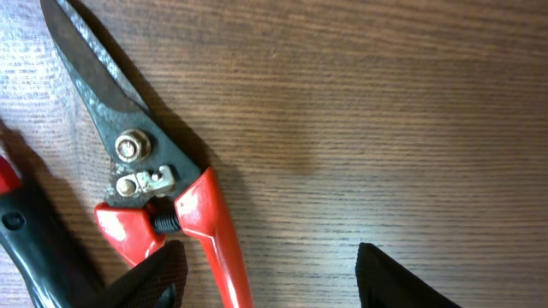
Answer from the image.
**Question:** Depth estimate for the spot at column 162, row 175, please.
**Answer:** 10.6 cm from the camera.

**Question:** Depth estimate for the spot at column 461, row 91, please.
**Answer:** 11.8 cm from the camera.

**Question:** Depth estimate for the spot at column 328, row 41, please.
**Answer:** 10.9 cm from the camera.

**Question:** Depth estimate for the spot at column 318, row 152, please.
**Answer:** 12.1 cm from the camera.

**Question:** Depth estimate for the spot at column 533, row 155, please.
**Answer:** 12.9 cm from the camera.

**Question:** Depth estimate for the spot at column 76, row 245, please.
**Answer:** 12.5 cm from the camera.

